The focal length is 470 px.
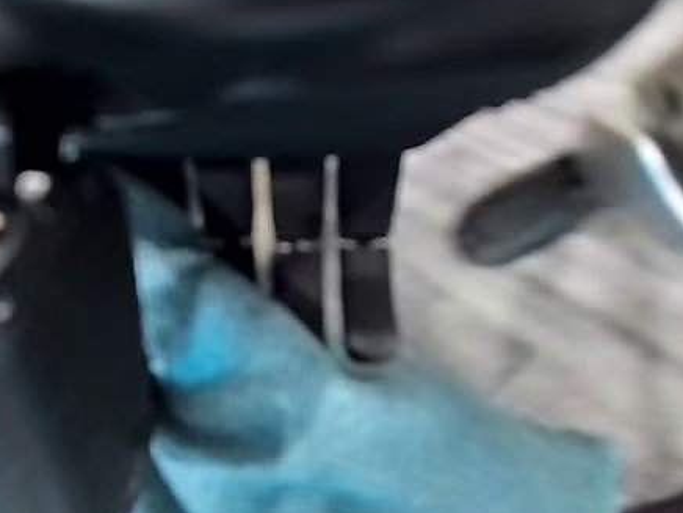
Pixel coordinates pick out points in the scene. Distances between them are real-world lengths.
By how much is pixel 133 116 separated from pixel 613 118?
0.291 m

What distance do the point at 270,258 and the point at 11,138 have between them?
82mm

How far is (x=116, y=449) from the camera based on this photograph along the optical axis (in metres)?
0.101

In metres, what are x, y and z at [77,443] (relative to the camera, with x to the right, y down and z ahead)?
(-0.051, 0.036, 0.087)

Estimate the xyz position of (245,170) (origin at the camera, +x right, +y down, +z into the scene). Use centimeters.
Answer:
(-2.1, -1.9, 10.2)

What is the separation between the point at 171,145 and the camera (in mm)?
74

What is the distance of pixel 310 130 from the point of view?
0.069m

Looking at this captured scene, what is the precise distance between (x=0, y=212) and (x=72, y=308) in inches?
0.83

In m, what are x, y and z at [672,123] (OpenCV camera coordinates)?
(0.159, -0.065, 0.248)

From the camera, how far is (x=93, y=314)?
8.5 centimetres

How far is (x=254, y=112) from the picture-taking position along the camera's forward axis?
0.202ft

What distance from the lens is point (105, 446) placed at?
0.097 metres

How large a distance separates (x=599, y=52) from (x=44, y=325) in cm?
9.0

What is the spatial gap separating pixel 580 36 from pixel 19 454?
10.6cm

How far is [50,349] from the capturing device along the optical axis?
0.074 m

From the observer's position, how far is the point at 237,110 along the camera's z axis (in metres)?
0.061

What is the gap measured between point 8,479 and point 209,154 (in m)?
0.070

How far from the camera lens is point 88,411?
8.9 cm
